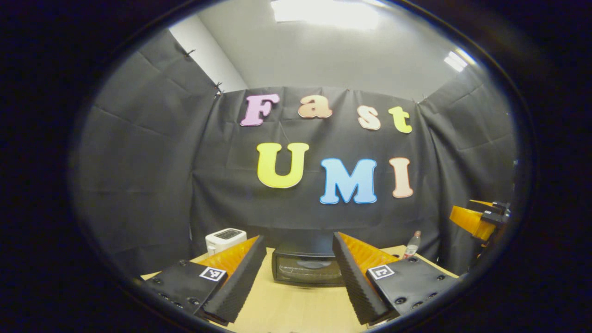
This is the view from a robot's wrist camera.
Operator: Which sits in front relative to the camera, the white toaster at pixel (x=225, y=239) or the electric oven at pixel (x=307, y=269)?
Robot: The electric oven is nearer the lens.
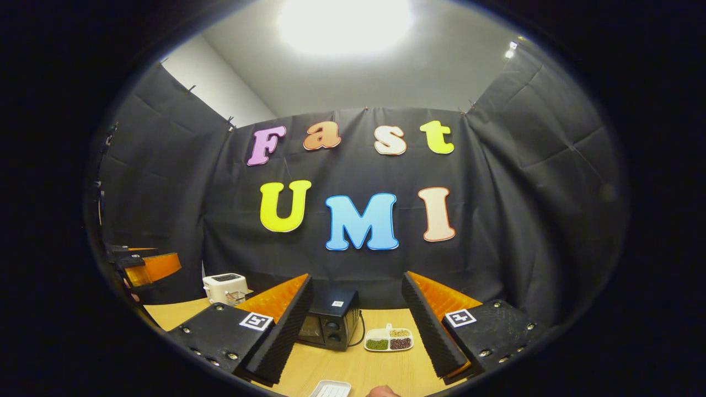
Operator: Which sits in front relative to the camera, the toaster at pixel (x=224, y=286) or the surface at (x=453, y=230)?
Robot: The toaster at pixel (x=224, y=286) is nearer the lens.
